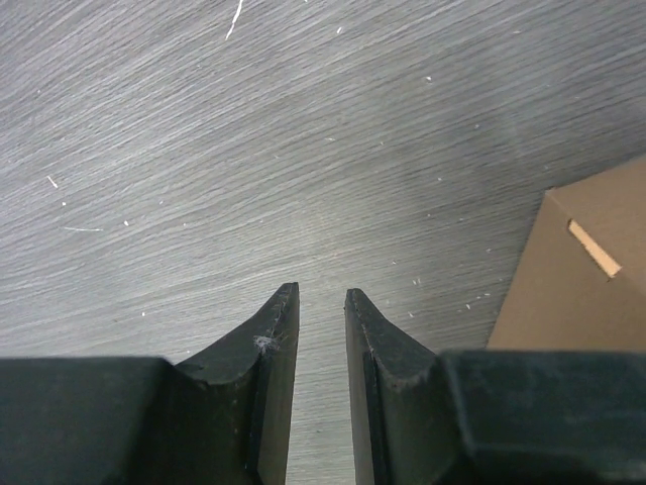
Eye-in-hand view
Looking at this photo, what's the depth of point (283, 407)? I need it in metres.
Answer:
0.113 m
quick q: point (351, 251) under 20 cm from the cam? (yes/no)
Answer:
no
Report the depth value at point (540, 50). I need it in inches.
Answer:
7.4 in
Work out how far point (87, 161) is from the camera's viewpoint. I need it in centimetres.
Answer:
27.8 cm
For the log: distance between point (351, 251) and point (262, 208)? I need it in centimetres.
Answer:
6.2 cm
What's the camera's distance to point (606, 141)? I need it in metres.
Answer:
0.192 m
